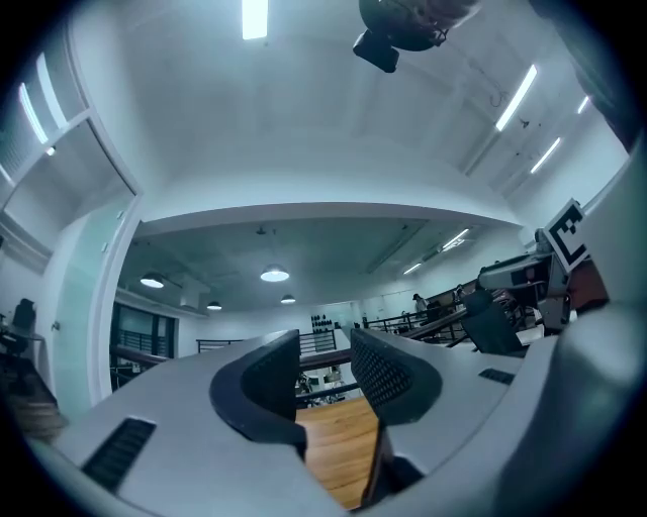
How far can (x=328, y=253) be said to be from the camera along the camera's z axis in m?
3.875

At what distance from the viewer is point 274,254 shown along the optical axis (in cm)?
357.9

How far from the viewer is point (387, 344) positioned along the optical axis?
71 millimetres

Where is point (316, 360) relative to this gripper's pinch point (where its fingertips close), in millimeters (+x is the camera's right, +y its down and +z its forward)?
(-50, 670, 819)

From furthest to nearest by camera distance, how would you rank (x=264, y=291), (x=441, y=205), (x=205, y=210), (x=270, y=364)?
1. (x=264, y=291)
2. (x=441, y=205)
3. (x=205, y=210)
4. (x=270, y=364)

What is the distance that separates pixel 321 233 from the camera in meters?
3.180

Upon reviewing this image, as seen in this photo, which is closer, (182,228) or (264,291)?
(182,228)

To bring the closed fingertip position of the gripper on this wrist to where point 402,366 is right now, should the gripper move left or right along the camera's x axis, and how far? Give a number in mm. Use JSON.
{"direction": "right", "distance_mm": 27}

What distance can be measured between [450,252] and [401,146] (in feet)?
14.364

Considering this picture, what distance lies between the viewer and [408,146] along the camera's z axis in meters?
2.060

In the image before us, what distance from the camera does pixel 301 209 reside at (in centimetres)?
130.7

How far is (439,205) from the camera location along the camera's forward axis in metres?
1.727

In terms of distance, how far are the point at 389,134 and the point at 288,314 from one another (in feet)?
18.379

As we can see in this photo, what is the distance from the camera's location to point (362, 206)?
4.538ft

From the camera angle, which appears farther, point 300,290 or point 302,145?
point 300,290

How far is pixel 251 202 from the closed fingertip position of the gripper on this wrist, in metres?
1.451

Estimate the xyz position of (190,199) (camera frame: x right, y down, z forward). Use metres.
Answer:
(-1.334, -0.573, 1.202)

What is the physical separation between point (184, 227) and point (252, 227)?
5.100 ft

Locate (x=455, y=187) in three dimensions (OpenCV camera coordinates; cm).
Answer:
(233.7, -121.8, 206.1)

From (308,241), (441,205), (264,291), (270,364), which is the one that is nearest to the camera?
(270,364)

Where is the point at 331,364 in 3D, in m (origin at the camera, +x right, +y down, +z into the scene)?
(0.056, 0.756, 0.935)

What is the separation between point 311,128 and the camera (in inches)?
71.05

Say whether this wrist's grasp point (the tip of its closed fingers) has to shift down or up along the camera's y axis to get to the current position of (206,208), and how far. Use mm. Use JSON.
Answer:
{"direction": "up", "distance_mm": 491}

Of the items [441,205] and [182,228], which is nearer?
[182,228]

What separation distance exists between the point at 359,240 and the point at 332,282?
7.277ft

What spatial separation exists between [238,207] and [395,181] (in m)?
1.854

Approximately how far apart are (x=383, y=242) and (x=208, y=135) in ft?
13.495
